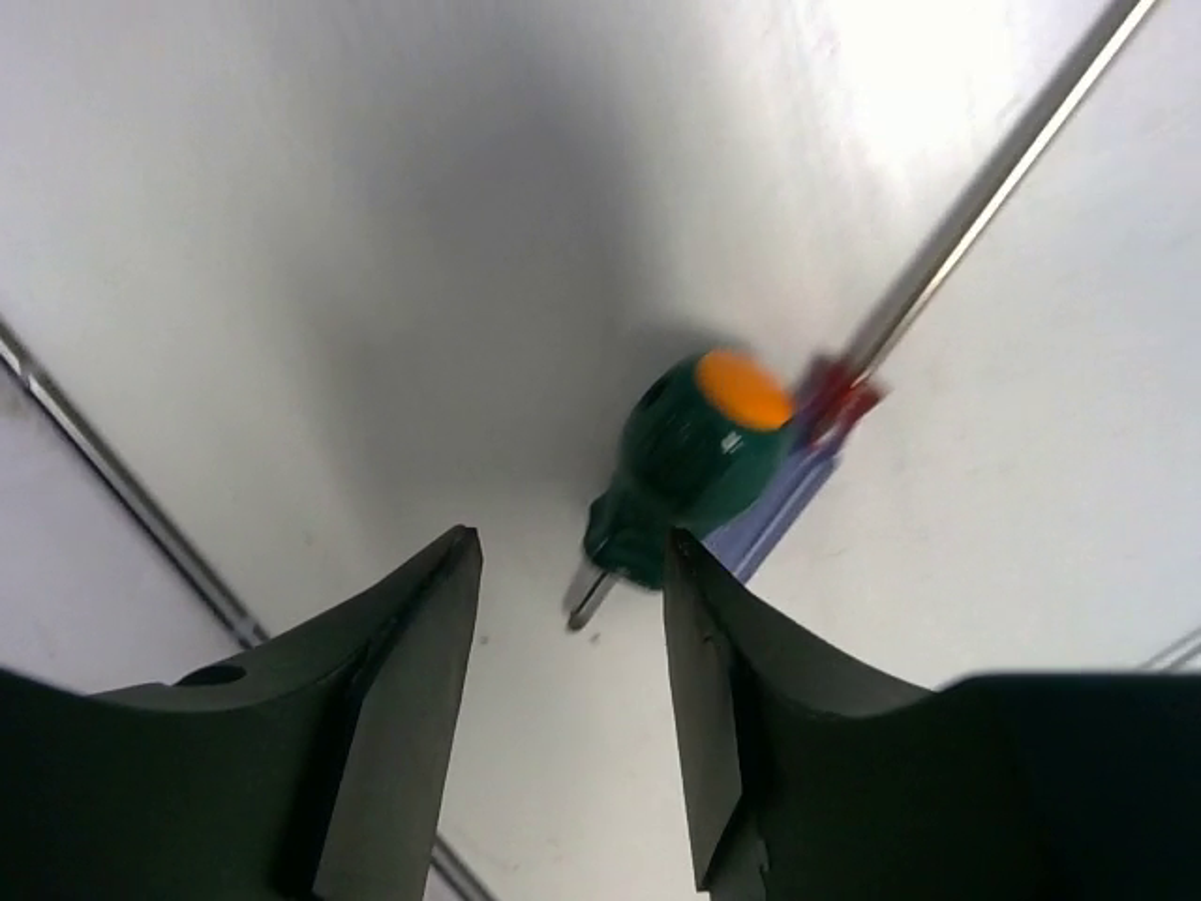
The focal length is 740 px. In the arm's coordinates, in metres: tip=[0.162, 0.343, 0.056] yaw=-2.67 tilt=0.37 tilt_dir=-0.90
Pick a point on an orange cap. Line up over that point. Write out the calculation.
Orange cap: at (747, 395)
Going straight down, the gripper lands at: (590, 440)
Error right in the picture ~ 0.036 m
Error up in the picture ~ 0.026 m
Picture right, in the arm's axes = (cos(yaw), sin(yaw)) = (cos(-2.67), sin(-2.67)) = (-0.891, -0.454)
Picture up, in the arm's axes = (-sin(yaw), cos(yaw)) = (0.454, -0.891)
Move = error right * picture right + error up * picture up = 0.036 * (-0.891, -0.454) + 0.026 * (0.454, -0.891) = (-0.020, -0.040) m
New position = tip + move = (0.162, 0.343) + (-0.020, -0.040) = (0.142, 0.303) m
Distance to move = sqrt((-0.020)**2 + (-0.040)**2) = 0.045 m
Lined up before the move (within 0.02 m)? 0.045 >= 0.02, so no
